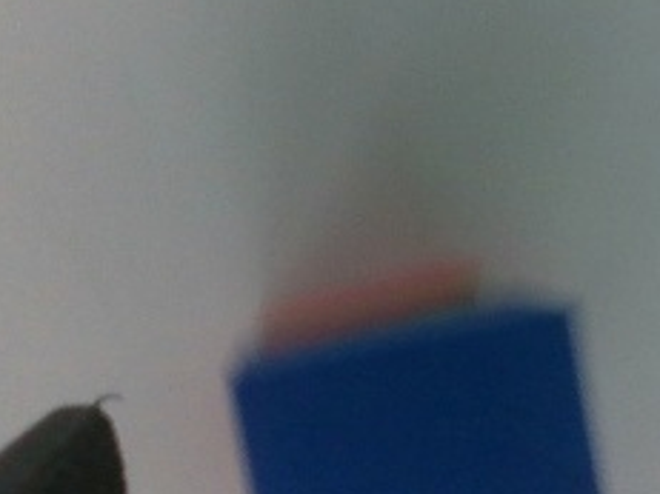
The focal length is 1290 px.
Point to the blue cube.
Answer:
(427, 484)

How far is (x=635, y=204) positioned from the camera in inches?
13.18

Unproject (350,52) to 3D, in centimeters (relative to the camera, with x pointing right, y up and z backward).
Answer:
(0.5, 5.1, -34.0)

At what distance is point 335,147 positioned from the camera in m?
0.339

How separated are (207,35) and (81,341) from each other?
0.084 metres

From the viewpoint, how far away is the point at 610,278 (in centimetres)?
33.5

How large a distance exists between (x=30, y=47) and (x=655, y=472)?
0.638 feet

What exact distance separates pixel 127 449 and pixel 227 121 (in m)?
0.086

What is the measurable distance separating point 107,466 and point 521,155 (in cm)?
23.4

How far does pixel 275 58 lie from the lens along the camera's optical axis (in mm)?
340

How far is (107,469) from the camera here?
0.389ft

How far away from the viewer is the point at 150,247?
338 mm

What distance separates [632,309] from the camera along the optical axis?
33.4 centimetres

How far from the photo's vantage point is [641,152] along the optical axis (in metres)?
0.335

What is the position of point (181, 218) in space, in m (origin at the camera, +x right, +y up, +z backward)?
(-0.038, 0.008, -0.338)
